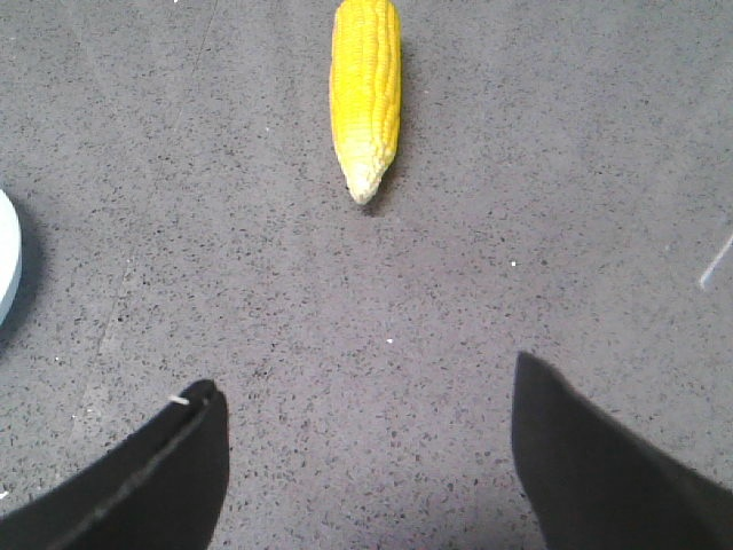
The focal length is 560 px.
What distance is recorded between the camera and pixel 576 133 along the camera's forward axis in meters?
0.387

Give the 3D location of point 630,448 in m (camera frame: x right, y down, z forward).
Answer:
(0.039, 0.027, 0.082)

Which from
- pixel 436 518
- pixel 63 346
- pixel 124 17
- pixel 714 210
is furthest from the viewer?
pixel 124 17

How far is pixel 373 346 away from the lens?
0.290 meters

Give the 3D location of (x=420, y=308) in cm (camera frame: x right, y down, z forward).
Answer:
(3.1, 2.5, 30.3)

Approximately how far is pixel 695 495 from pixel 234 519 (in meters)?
0.212

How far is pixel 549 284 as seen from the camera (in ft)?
1.026

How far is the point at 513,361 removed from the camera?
285 millimetres

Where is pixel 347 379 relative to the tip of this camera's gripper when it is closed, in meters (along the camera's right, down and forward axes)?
(-0.011, 0.026, 0.162)

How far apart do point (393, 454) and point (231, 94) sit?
0.282 m

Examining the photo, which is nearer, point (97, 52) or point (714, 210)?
point (714, 210)

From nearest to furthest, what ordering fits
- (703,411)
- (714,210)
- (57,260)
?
(703,411) < (57,260) < (714,210)

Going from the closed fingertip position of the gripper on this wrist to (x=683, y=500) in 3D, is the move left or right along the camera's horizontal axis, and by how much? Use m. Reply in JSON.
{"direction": "right", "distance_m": 0.036}

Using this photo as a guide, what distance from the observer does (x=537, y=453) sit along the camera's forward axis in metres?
0.104

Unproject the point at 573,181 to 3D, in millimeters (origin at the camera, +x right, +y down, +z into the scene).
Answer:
(133, -51, 359)

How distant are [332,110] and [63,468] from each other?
0.794 ft

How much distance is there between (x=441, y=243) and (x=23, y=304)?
0.232 meters

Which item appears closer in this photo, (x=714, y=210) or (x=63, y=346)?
(x=63, y=346)

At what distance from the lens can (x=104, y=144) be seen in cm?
37.9

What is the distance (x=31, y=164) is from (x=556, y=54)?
0.384 m

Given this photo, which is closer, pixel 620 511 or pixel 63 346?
pixel 620 511

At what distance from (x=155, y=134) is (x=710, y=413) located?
0.363 m

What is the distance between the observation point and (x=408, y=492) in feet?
0.813

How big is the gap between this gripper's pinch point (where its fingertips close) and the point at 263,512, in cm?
15.4

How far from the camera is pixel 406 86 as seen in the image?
1.372 feet

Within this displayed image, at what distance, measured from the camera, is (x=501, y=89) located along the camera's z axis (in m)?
0.415

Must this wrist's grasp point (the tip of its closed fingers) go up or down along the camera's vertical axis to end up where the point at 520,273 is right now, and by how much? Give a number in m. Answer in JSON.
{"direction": "up", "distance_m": 0.025}
